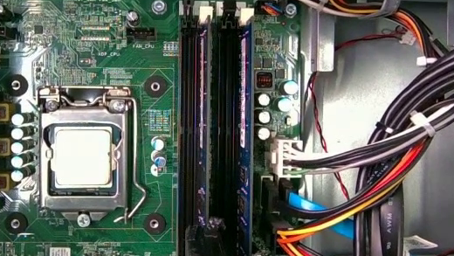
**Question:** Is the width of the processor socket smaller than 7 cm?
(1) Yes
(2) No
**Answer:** 1

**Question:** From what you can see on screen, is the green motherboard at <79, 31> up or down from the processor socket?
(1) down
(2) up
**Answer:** 2

